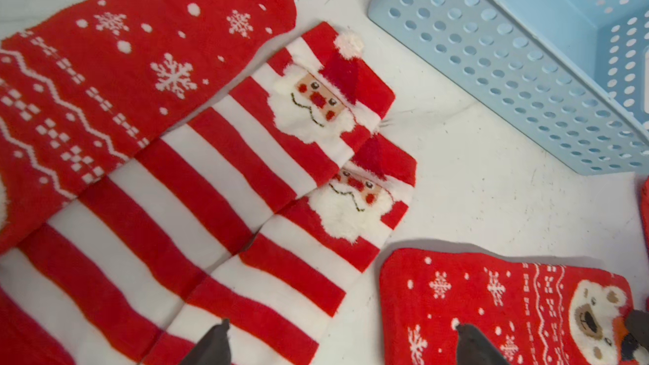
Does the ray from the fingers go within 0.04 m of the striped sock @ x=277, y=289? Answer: no
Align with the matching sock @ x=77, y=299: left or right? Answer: left
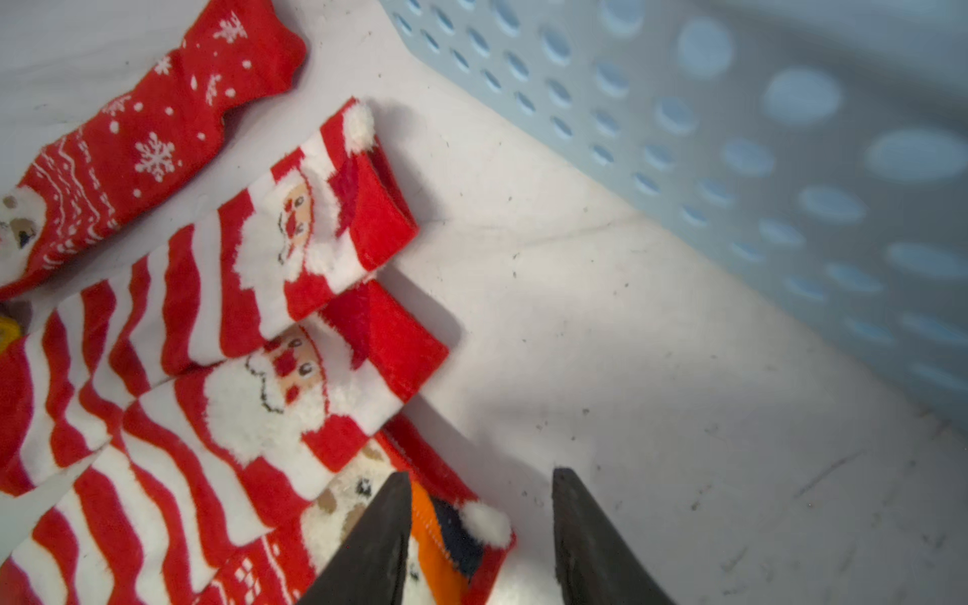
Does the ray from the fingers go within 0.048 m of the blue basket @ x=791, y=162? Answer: no
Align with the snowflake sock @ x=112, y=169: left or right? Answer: left
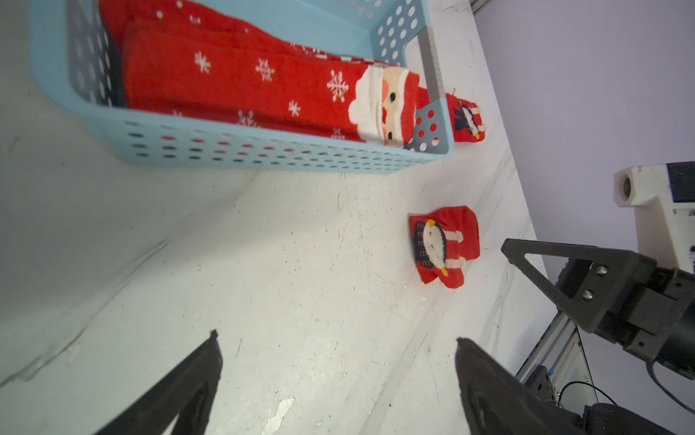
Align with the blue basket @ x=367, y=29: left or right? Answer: right
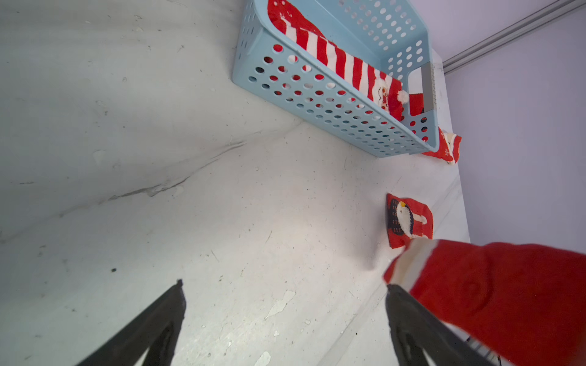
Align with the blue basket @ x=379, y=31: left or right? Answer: right
